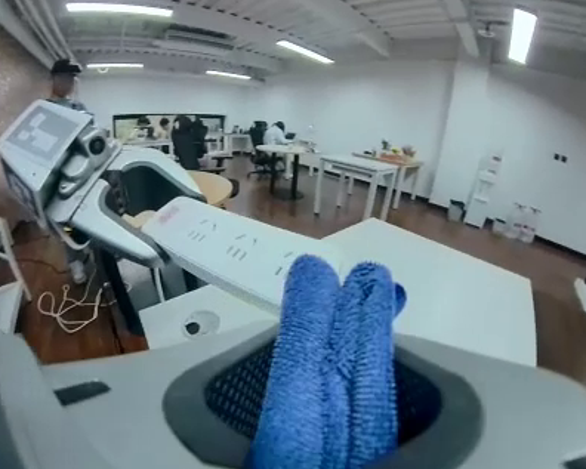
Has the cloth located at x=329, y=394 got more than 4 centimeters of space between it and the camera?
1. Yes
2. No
1.
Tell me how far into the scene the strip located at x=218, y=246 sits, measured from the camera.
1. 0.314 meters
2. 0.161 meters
2.
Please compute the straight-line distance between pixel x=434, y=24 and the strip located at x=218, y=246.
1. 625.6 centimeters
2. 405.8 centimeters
2.
